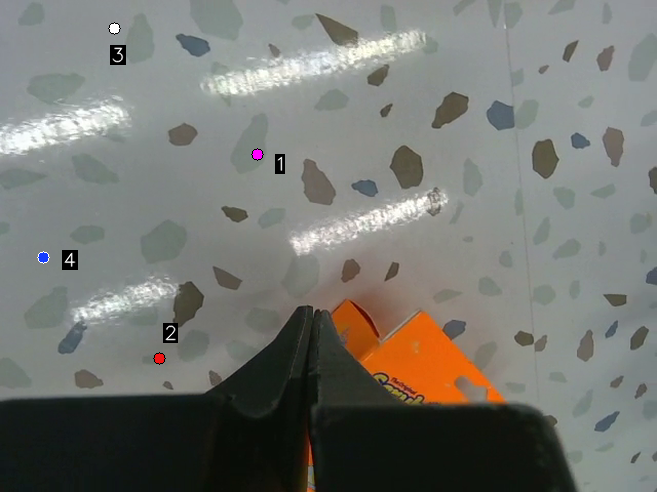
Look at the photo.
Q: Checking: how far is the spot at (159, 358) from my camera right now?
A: 17.1 centimeters
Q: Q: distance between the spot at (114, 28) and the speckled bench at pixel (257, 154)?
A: 6.2 centimeters
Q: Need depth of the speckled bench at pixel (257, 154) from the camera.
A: 15.7 centimeters
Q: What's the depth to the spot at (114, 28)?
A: 13.4 centimeters
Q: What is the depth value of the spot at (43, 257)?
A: 14.9 centimeters
